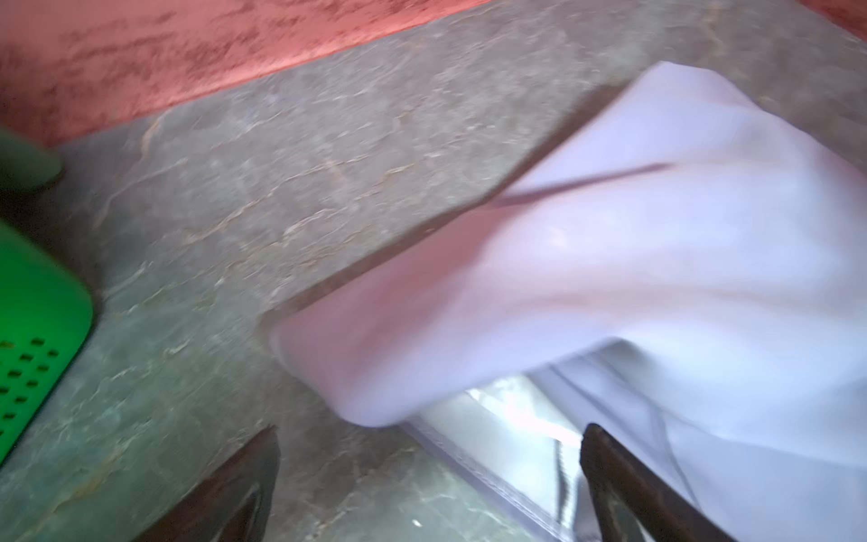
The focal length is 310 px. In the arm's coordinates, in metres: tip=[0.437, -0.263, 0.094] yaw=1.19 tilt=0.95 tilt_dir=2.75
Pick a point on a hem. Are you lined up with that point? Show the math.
Hem: at (469, 465)
Going straight down, the gripper lands at: (428, 439)
Gap right in the image: about 0.022 m
Gap up in the image: about -0.012 m
Image right, in the arm's axes = (cos(yaw), sin(yaw)) = (cos(1.19), sin(1.19)) = (0.372, 0.928)
Image up, in the arm's axes = (-sin(yaw), cos(yaw)) = (-0.928, 0.372)
Move = gap right * image right + gap up * image up = 0.022 * (0.372, 0.928) + (-0.012) * (-0.928, 0.372) = (0.019, 0.016) m
Goal = tip + move = (0.437, -0.263) + (0.019, 0.016) = (0.456, -0.247) m
Length of the move = sqrt(0.019^2 + 0.016^2) = 0.025 m
Lined up (within 0.02 m)? 0.025 >= 0.02, so no
